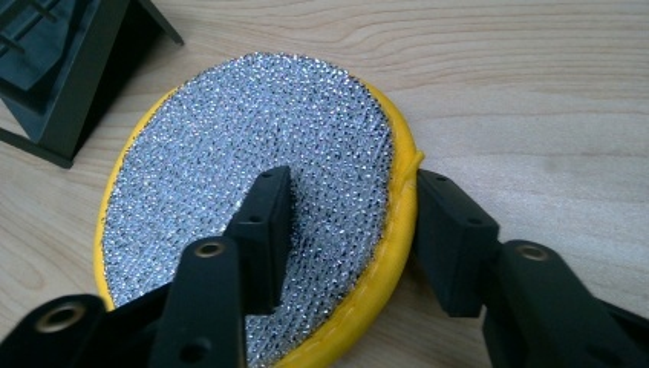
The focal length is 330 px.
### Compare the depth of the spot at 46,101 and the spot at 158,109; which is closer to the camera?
Going with the spot at 158,109.

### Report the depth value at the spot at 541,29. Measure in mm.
It's 129 millimeters away.

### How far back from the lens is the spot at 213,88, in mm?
Looks like 128 millimeters.

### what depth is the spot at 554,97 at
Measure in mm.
119 millimeters, roughly.

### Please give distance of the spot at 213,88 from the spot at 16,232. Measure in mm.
The distance is about 136 millimeters.

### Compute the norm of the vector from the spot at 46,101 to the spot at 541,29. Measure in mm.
228 millimeters

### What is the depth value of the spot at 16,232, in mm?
Around 168 millimeters.

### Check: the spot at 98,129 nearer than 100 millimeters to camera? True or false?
false

